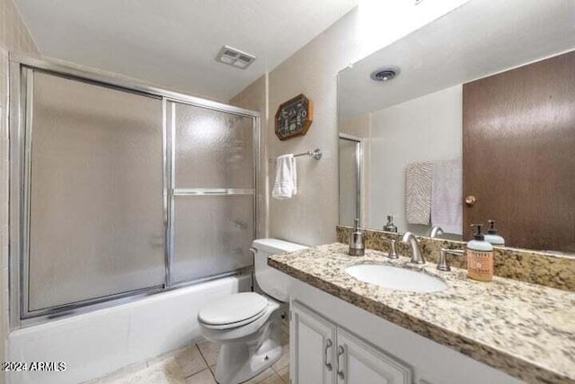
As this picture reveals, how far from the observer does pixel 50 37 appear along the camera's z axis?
1476 millimetres

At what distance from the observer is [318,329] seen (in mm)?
839

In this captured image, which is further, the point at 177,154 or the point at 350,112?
the point at 177,154

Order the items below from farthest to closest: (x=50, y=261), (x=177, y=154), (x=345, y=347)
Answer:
1. (x=177, y=154)
2. (x=50, y=261)
3. (x=345, y=347)

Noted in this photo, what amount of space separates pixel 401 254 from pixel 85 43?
2.38 meters

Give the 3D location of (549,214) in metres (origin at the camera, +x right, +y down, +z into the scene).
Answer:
(0.83, 0.07, 0.72)

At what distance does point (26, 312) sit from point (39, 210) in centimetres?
53

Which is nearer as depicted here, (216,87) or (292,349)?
(292,349)

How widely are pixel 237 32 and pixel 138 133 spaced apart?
3.04 ft

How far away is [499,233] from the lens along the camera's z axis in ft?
2.64

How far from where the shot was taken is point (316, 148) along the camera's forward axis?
1494mm

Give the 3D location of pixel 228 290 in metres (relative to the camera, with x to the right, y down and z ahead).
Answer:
(-0.46, 0.78, 1.78)

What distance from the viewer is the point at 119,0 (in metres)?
1.22

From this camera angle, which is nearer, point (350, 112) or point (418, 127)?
point (418, 127)

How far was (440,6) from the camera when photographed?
0.96 m

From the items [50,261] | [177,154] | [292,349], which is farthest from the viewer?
[177,154]

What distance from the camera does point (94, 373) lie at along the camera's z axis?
1281 mm

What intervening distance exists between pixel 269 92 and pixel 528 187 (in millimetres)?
1754

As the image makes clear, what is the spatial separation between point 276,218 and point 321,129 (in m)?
0.80

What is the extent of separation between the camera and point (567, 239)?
69 centimetres

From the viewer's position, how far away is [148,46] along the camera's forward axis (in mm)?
1611

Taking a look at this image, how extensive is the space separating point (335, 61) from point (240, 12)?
0.62m

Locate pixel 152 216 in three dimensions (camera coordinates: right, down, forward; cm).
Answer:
(-93, 17, 155)
